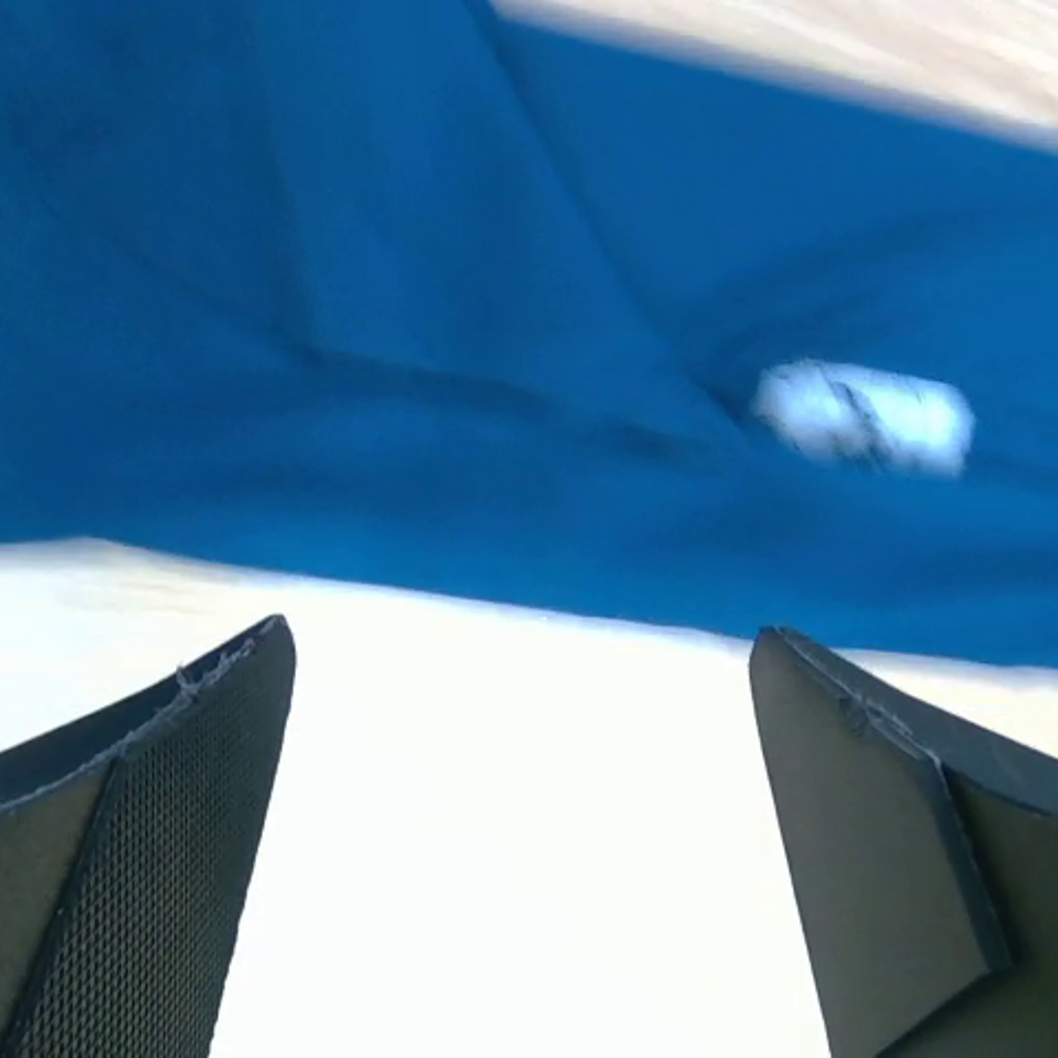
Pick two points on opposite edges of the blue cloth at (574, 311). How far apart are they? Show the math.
Actual size: about 18.1 cm
Endpoints: (540, 605), (605, 45)
Size in the image = sqrt((605 - 540)^2 + (605 - 45)^2) = 564 px
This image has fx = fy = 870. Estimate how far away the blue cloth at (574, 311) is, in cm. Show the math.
Depth = focal length * actual size / size in the image = 870 * 18.1 / 564 = 27.9 cm
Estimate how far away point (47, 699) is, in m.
0.270
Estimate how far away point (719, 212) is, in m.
0.285
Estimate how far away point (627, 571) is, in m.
0.309
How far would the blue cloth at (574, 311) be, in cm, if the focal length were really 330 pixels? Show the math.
Depth = focal length * actual size / size in the image = 330 * 18.1 / 564 = 10.6 cm
